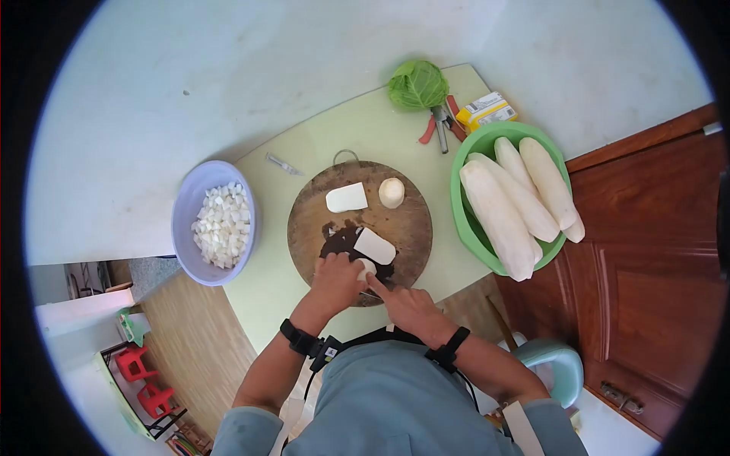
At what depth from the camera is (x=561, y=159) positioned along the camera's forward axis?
42.6cm

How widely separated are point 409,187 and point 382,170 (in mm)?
73

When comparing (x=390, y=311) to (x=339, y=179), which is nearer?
(x=390, y=311)

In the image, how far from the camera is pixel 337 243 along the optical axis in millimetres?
522

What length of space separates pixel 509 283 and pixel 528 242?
840mm

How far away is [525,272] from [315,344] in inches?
15.64

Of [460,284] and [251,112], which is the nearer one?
[251,112]

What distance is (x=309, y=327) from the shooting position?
315 mm

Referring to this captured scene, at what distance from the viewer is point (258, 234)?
0.55m

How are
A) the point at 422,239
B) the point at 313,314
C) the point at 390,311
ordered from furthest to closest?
the point at 422,239, the point at 390,311, the point at 313,314

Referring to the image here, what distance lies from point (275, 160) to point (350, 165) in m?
0.22

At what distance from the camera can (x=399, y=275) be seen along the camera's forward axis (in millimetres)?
520

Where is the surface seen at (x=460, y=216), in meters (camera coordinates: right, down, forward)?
(0.155, -0.018, 0.443)

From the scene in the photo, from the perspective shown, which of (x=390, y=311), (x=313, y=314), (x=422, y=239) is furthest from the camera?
(x=422, y=239)

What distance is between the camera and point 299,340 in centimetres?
31.3

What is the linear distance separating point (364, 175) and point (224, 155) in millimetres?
388

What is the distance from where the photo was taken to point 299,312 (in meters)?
0.34

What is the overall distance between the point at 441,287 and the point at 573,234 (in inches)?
13.38

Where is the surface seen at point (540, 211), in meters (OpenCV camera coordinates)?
(0.314, -0.028, 0.383)

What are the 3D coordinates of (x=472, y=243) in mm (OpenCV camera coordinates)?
(179, 36, 437)

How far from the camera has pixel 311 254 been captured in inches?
20.40

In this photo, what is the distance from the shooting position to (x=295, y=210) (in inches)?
20.58

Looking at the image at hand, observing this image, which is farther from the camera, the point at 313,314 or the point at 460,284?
the point at 460,284
